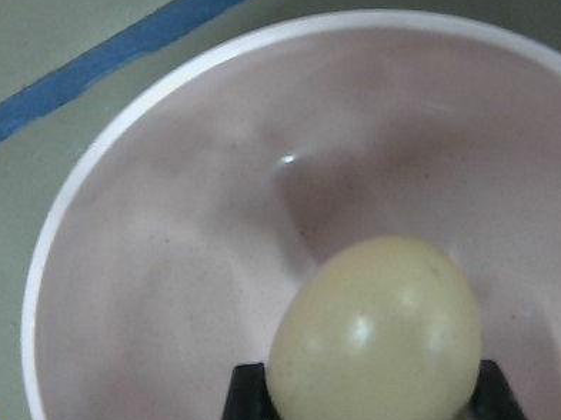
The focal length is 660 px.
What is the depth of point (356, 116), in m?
0.20
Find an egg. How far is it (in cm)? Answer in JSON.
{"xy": [374, 356], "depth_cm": 14.2}
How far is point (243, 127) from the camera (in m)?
0.20
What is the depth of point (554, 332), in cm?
20.4
